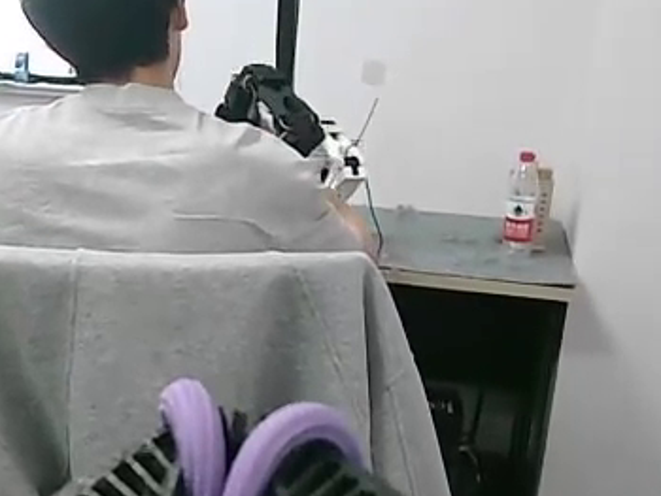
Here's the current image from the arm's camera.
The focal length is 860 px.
depth order the spot at pixel (467, 259) vs the spot at pixel (450, 142) - farther: The spot at pixel (450, 142).
farther item, the spot at pixel (633, 280) vs the spot at pixel (110, 25): The spot at pixel (633, 280).
measured distance the spot at pixel (467, 259) to the spot at pixel (110, 25): 1.05 m.
the spot at pixel (654, 312) distance from viewpoint: 1.77 m.
distance from the spot at pixel (450, 142) to the spot at pixel (654, 312): 0.68 m.
